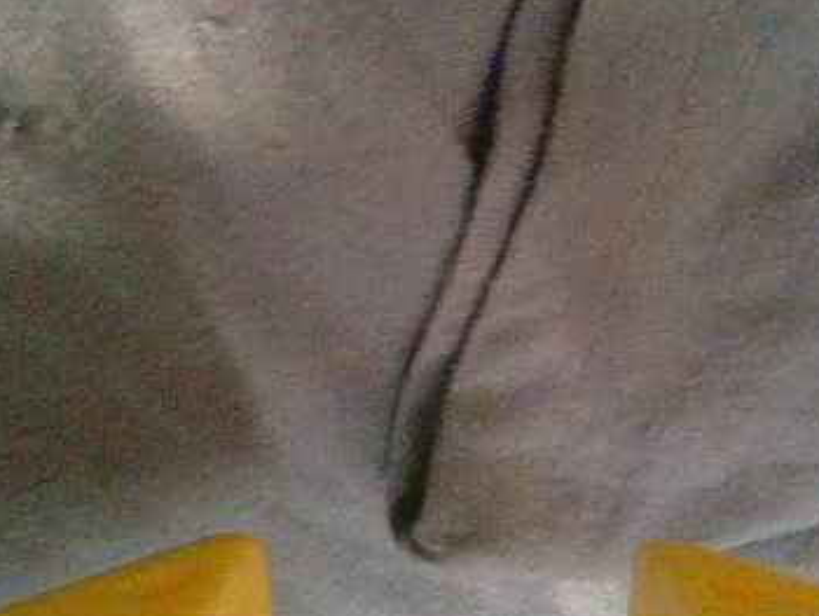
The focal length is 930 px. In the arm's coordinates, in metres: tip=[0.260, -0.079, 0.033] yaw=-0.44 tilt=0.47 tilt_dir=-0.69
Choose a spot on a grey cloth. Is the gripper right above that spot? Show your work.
Grey cloth: pixel (286, 115)
Where the gripper would land: (361, 432)
Gap right in the picture ≈ -0.005 m
Gap up in the picture ≈ 0.043 m
Picture right, in the arm's axes = (cos(yaw), sin(yaw)) = (cos(-0.44), sin(-0.44)) = (0.905, -0.426)
Picture up, in the arm's axes = (-sin(yaw), cos(yaw)) = (0.426, 0.905)
Move = gap right × picture right + gap up × picture up = -0.005 × (0.905, -0.426) + 0.043 × (0.426, 0.905) = (0.014, 0.041) m
Target = tip + move = (0.260, -0.079) + (0.014, 0.041) = (0.274, -0.038) m
Distance to move = √(0.014² + 0.041²) = 0.043 m
Lined up (within 0.02 m)? 0.043 ≥ 0.02, so no
